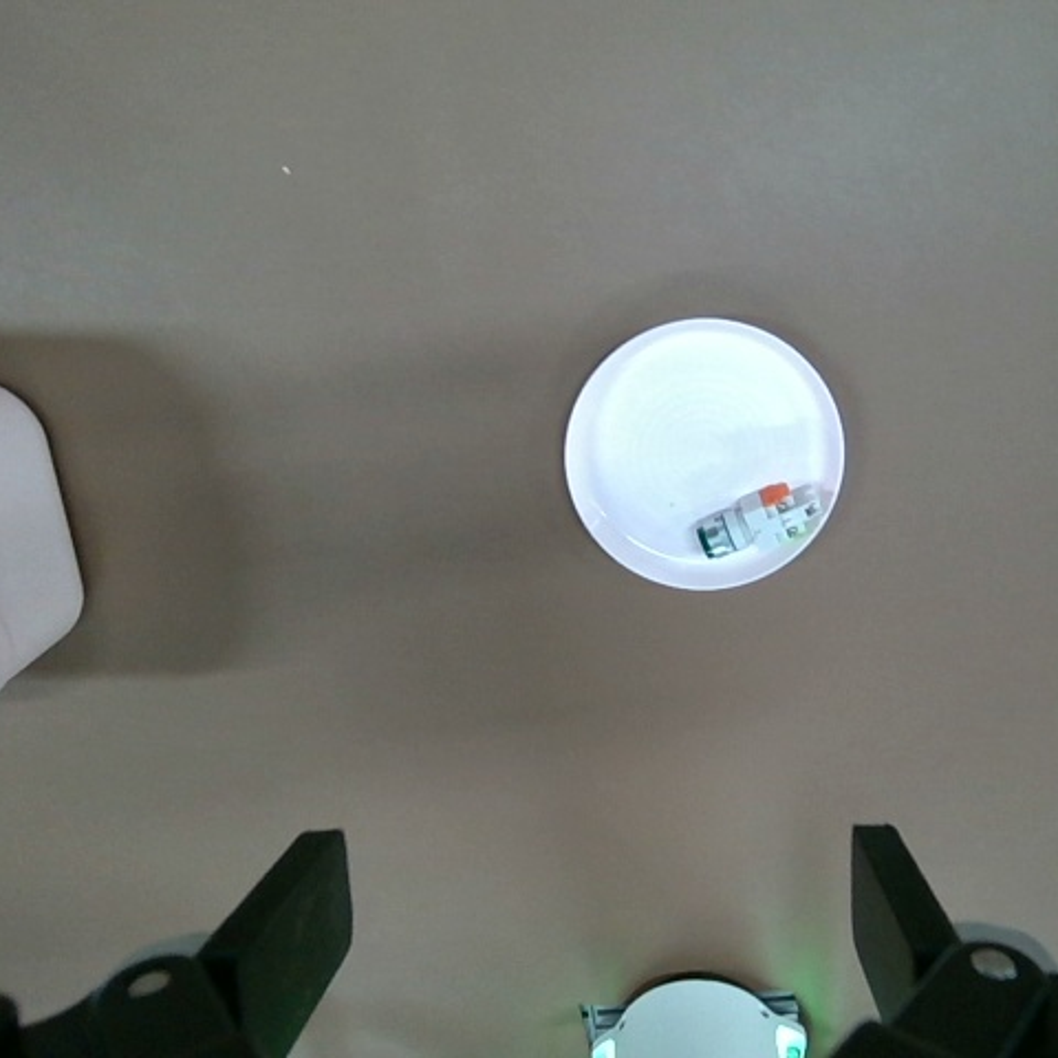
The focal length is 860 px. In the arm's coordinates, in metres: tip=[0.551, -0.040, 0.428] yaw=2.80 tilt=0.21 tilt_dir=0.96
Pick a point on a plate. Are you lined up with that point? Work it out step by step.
Plate: at (704, 413)
Where the gripper would land: (670, 418)
Error right in the picture: about 0.022 m
Error up in the picture: about 0.004 m
Picture right, in the arm's axes = (cos(yaw), sin(yaw)) = (cos(2.80), sin(2.80)) = (-0.942, 0.335)
Picture up, in the arm's axes = (-sin(yaw), cos(yaw)) = (-0.335, -0.942)
Move = error right * picture right + error up * picture up = 0.022 * (-0.942, 0.335) + 0.004 * (-0.335, -0.942) = (-0.022, 0.004) m
Target = tip + move = (0.551, -0.040) + (-0.022, 0.004) = (0.529, -0.036) m
Length of the move = sqrt((-0.022)^2 + 0.004^2) = 0.022 m
Lined up (within 0.02 m)? 0.022 >= 0.02, so no
